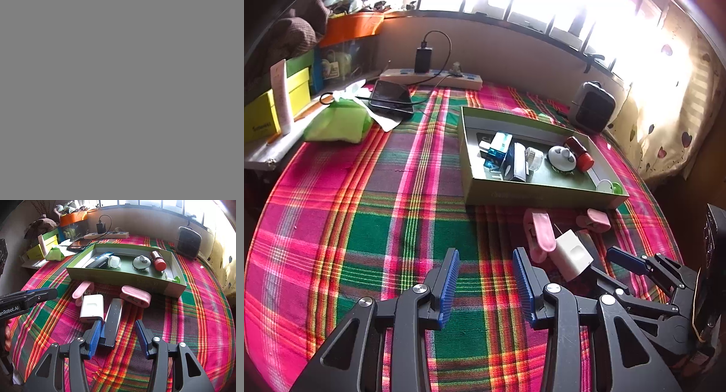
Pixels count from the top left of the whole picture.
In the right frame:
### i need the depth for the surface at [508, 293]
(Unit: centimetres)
13.3

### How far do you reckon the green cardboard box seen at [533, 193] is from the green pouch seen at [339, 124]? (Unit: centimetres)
23.7

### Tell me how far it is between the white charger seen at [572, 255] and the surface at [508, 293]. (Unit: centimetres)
6.5

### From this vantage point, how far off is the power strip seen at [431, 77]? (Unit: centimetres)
34.4

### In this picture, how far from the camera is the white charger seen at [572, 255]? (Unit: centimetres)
14.6

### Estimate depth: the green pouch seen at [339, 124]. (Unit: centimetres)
15.6

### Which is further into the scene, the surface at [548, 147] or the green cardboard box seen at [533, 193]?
surface at [548, 147]

